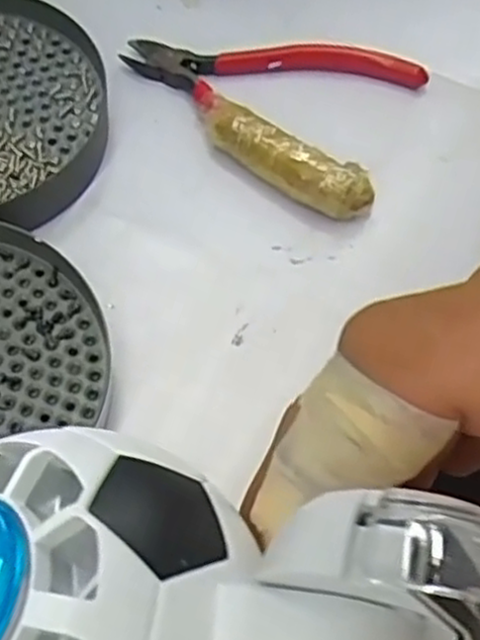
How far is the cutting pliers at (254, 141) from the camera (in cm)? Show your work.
Edges: (119, 56), (358, 164)
Physical size across the view ≈ 10.5 cm
Size in the image = sqrt((358 - 119)^2 + (164 - 56)^2) = 262 px
Focal length ≈ 750 px
Depth = focal length * physical size / size in the image = 750 * 10.5 / 262 = 30.1 cm
